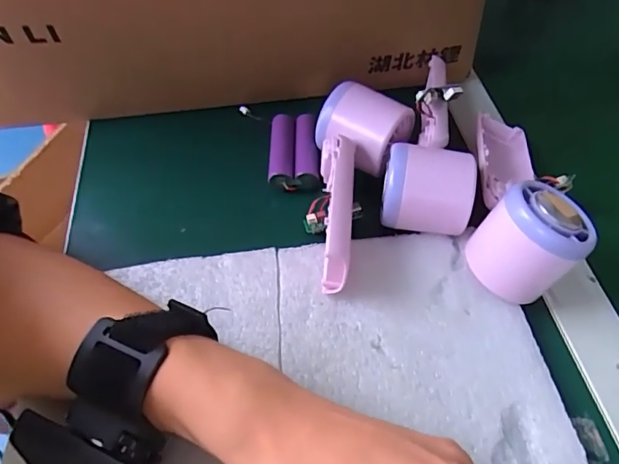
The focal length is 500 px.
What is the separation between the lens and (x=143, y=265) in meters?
0.318

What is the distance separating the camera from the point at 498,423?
25.3 centimetres

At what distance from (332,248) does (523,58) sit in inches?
46.26

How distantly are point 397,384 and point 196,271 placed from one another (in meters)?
0.138

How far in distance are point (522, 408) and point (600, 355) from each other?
2.70 inches

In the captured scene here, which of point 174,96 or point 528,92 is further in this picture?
point 528,92

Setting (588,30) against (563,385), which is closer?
(563,385)

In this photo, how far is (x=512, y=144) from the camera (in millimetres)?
394

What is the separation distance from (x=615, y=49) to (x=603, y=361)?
1.176 m

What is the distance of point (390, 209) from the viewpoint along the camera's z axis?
32.7 centimetres

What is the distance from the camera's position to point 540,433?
0.817ft

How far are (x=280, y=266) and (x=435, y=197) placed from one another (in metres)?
0.111

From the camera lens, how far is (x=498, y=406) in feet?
0.846

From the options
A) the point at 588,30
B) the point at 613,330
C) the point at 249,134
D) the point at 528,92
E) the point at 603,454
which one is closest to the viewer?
the point at 603,454

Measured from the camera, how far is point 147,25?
0.360 meters

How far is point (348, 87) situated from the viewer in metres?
0.352

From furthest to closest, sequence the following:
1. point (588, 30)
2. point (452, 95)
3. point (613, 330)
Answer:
point (588, 30), point (452, 95), point (613, 330)

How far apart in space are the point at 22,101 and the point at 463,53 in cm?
35.1

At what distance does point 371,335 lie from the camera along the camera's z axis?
28.4 cm

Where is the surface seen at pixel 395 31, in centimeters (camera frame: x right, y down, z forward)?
(8.0, -18.8, 46.0)

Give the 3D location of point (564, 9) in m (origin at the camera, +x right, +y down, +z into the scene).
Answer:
(0.593, -0.517, 1.121)

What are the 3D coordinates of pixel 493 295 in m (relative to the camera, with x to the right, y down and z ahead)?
(0.112, 0.038, 0.297)

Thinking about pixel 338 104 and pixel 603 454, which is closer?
pixel 603 454
